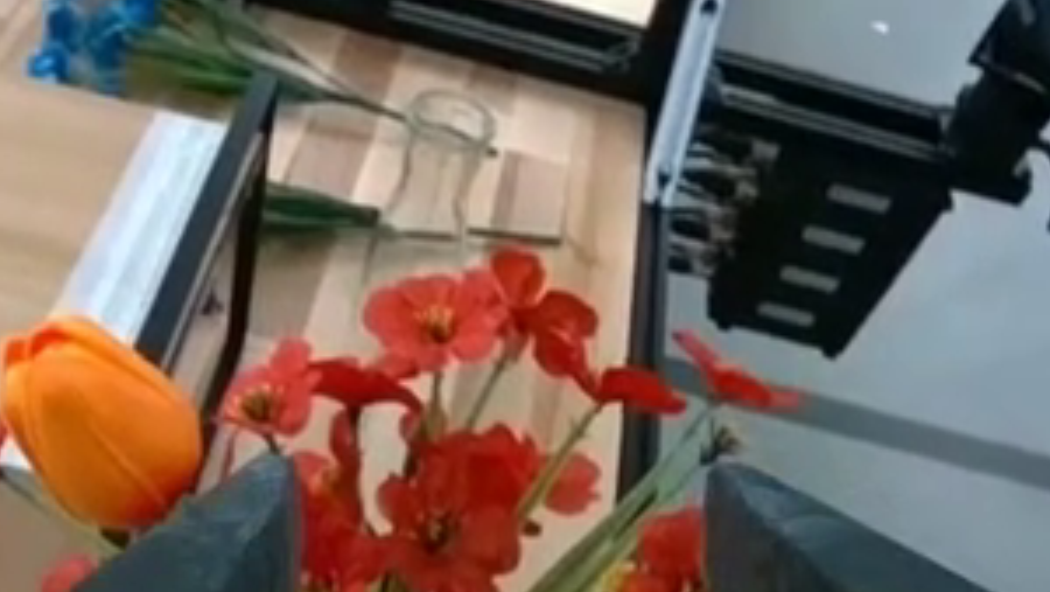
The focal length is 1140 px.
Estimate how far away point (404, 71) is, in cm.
80.6
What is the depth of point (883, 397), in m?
1.80
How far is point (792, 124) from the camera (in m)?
0.81
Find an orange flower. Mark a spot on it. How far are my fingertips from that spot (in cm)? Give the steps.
Where the fingertips would meet: pixel (519, 521), depth ~ 11.0 cm
Orange flower: pixel (99, 418), depth ~ 21.6 cm
Forward = object depth - fingertip depth = 21.6 - 11.0 = 10.6 cm
Right of the fingertips ~ -7.0 cm
Down from the fingertips ~ -0.1 cm
Total distance = sqrt(forward**2 + right**2 + down**2) = sqrt(10.6**2 + (-7.0)**2 + (-0.1)**2) = 12.7 cm
